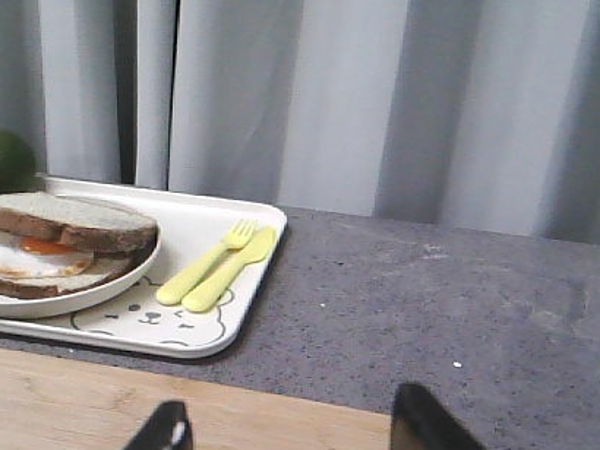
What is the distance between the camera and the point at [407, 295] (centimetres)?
60.3 cm
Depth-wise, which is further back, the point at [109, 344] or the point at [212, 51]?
the point at [212, 51]
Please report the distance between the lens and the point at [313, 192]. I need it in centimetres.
79.0 cm
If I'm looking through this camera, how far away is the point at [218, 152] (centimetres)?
77.6 cm
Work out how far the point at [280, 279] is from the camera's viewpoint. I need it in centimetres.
61.4 cm
